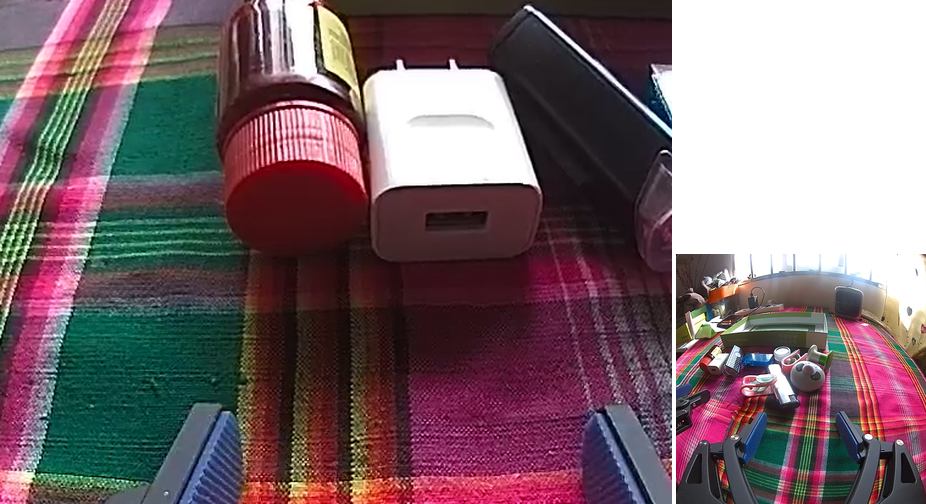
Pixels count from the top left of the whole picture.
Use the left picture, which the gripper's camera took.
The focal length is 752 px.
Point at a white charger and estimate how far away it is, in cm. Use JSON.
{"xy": [450, 163], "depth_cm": 14.2}
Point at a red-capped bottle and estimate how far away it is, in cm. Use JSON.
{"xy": [288, 121], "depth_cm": 13.8}
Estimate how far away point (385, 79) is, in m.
0.161
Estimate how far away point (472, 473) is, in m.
0.121
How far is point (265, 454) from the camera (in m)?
0.123
